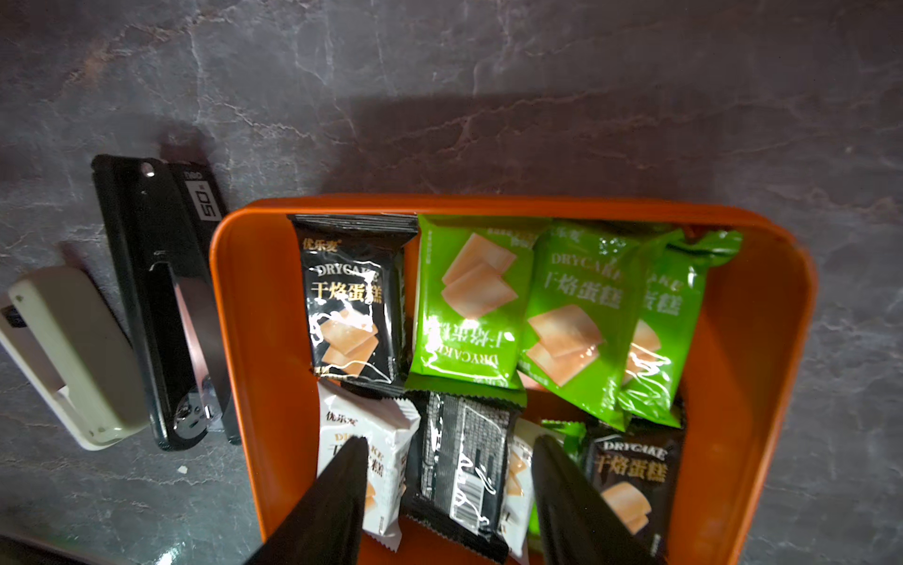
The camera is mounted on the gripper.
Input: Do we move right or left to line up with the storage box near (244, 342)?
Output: left
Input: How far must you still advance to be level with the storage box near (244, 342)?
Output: roughly 38 mm
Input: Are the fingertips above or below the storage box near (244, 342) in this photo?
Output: below
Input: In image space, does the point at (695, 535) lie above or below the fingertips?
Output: below
